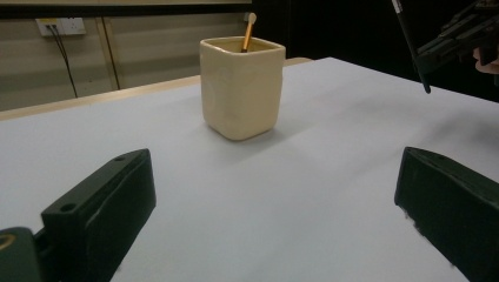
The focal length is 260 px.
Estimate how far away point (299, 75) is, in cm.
55.2
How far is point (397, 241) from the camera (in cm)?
20.4
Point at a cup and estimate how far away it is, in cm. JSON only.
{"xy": [241, 75], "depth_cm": 26.6}
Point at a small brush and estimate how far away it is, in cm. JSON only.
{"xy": [252, 19], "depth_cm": 32.8}
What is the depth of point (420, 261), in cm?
19.0
